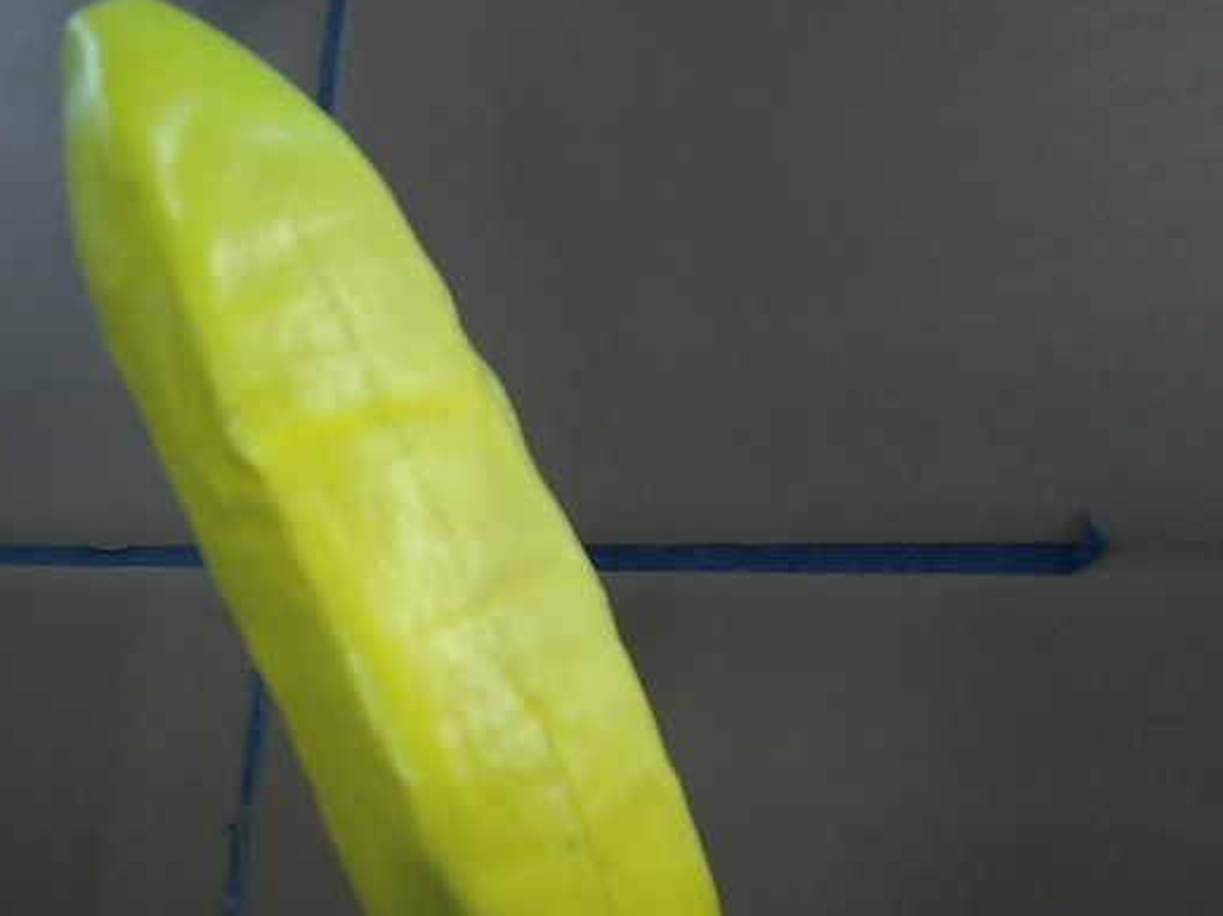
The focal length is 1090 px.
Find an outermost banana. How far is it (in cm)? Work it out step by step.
Location: (407, 579)
Edge pixels: (234, 613), (538, 477)
Size in the image = √((538 − 234)² + (613 − 477)²) = 333 px
Actual size ≈ 4.2 cm
Distance from the camera = focal length × actual size / size in the image = 1090 × 4.2 / 333 = 13.7 cm
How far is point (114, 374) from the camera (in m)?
0.545
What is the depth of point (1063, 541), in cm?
33.7
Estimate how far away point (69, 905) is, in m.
0.478
